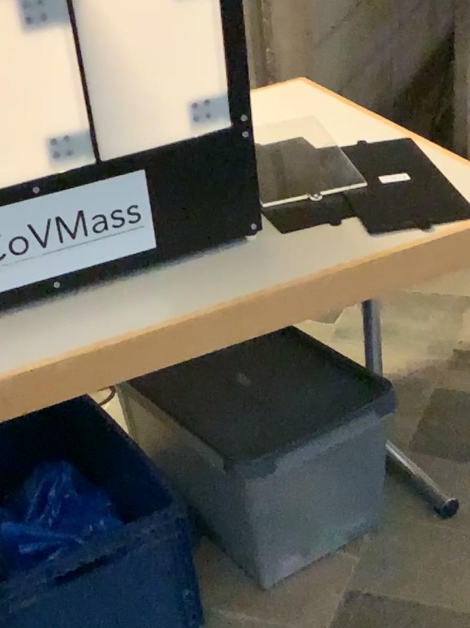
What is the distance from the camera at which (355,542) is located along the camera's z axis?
2.22m

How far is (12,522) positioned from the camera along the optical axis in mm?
2183

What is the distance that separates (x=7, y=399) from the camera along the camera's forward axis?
5.04ft

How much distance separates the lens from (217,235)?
1.78 meters

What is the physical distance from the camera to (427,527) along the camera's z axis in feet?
7.36

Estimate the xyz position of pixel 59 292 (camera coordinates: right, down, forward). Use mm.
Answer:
(-278, -34, 1722)

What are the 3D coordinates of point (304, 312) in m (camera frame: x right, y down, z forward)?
(0.11, 0.00, 1.71)

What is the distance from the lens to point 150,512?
6.68ft

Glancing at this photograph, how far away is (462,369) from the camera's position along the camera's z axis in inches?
108

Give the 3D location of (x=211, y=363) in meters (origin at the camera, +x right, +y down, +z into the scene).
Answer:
(-0.05, 0.10, 2.19)

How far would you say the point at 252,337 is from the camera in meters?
2.19

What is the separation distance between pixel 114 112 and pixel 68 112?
7 centimetres

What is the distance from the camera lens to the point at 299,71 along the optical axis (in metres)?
3.46
